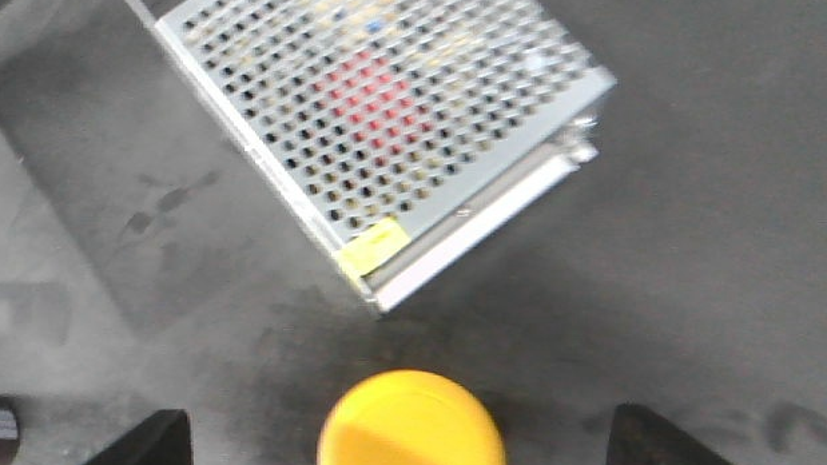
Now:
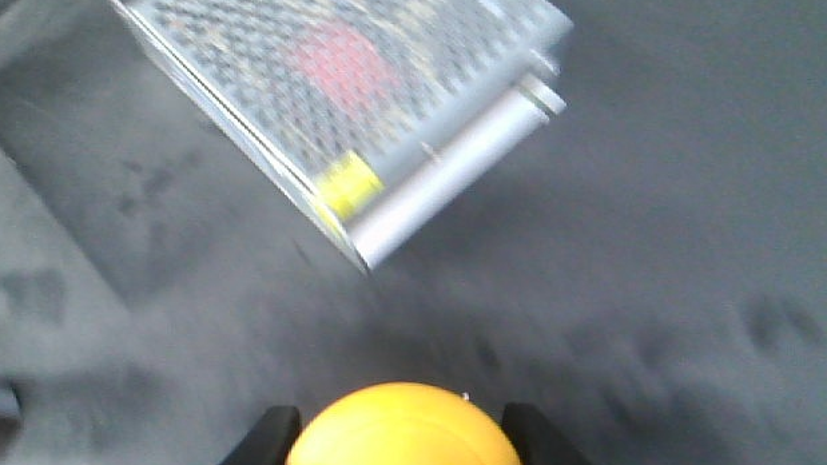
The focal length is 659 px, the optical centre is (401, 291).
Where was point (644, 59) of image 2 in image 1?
[683, 115]
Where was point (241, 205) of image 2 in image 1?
[257, 232]
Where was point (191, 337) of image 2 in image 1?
[197, 368]
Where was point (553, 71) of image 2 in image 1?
[589, 123]
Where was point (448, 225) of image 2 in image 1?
[467, 274]
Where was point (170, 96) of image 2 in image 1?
[190, 107]
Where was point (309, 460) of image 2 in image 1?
moved
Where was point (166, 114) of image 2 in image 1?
[184, 125]
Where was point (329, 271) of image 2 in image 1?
[343, 312]
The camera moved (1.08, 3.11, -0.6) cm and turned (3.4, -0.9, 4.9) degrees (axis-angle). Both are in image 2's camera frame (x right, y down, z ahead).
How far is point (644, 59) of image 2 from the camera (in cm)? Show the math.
In image 1: (683, 115)
Lens distortion: small
Without the rotation = (683, 115) rotated by (-3.4, 0.9, -4.9) degrees = (677, 132)
Disparity in y = 132 - 59 = 73 px
Pixels from centre = 132 - 291 = -159 px
Depth = (focal length * move down - pixels from centre * move ahead) / disparity = (659 * 3.11 - (-159) * (-0.6)) / 73 = (2049.49 - 95.4) / 73 = 1954.09 / 73 = 26.8 cm
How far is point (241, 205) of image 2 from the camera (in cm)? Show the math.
In image 1: (257, 232)
Lens distortion: small
Without the rotation = (257, 232) rotated by (-3.4, 0.9, -4.9) degrees = (265, 283)
Disparity in y = 283 - 205 = 78 px
Pixels from centre = 283 - 291 = -8 px
Depth = (focal length * move down - pixels from centre * move ahead) / disparity = (659 * 3.11 - (-8) * (-0.6)) / 78 = (2049.49 - 4.8) / 78 = 2044.69 / 78 = 26.2 cm
